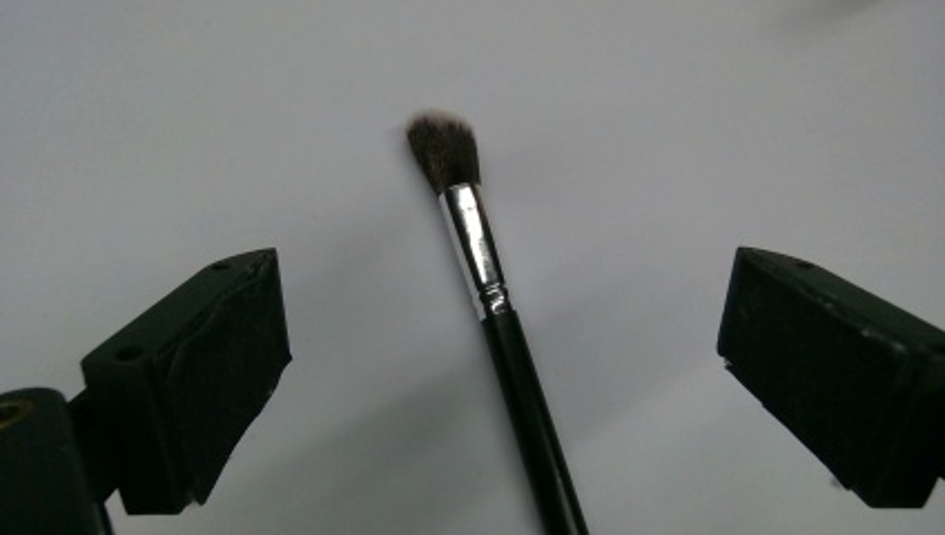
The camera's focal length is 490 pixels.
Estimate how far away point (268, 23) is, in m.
0.184
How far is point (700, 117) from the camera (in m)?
0.200
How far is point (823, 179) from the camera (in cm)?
19.7
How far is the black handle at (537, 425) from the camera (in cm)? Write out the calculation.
Physical size ≈ 1.1 cm
Edges: (515, 432), (551, 421)
Size in pixels = sqrt((551 - 515)^2 + (432 - 421)^2) = 38 px
Depth = focal length * physical size / size in pixels = 490 * 1.1 / 38 = 14.2 cm
